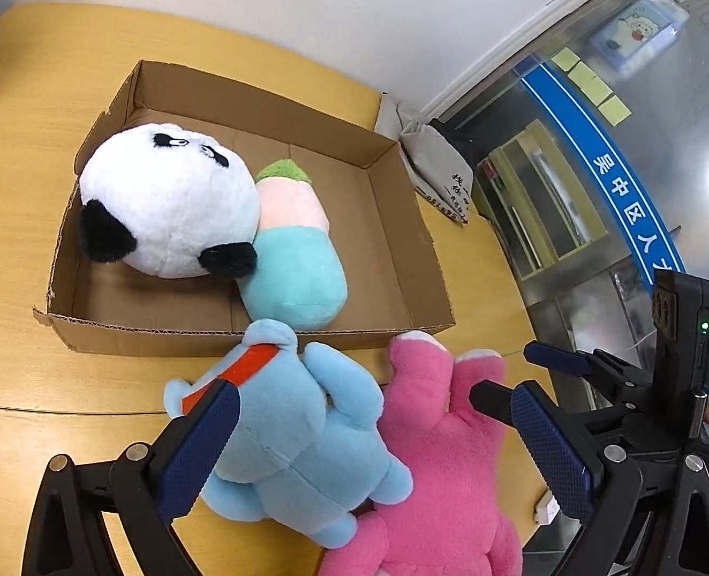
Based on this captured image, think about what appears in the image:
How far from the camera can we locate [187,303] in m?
0.303

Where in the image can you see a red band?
[246,366]

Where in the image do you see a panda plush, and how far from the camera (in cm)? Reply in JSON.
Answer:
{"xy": [166, 201], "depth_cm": 20.2}

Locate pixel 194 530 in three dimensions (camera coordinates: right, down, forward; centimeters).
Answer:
(-14.6, 21.4, 20.9)

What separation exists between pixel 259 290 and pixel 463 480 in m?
0.274

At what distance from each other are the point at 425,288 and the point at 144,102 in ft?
1.620

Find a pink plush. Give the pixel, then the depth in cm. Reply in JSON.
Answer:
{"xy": [434, 479], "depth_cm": 28.2}

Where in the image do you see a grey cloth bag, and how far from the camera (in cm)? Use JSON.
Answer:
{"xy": [434, 169], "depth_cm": 72.5}

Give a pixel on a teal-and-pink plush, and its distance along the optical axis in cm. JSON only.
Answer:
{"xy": [295, 254], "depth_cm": 28.6}

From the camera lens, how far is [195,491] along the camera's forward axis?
0.237ft

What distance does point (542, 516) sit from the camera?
0.459 metres

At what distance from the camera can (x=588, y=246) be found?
2.309 ft

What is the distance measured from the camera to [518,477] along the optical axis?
0.501 meters

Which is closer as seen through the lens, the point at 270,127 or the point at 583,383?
the point at 270,127

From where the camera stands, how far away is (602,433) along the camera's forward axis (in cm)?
11.7

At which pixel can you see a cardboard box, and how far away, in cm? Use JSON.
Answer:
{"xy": [413, 260], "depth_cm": 49.6}

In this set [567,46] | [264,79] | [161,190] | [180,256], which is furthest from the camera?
[567,46]

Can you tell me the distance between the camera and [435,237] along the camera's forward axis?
26.20 inches

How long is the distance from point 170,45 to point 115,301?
0.520 metres

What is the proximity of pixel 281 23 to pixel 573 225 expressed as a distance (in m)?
0.918

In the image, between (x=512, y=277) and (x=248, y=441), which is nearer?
(x=248, y=441)

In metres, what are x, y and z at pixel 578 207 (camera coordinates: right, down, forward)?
(0.600, -0.219, 0.724)

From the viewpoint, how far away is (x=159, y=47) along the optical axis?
1.353ft
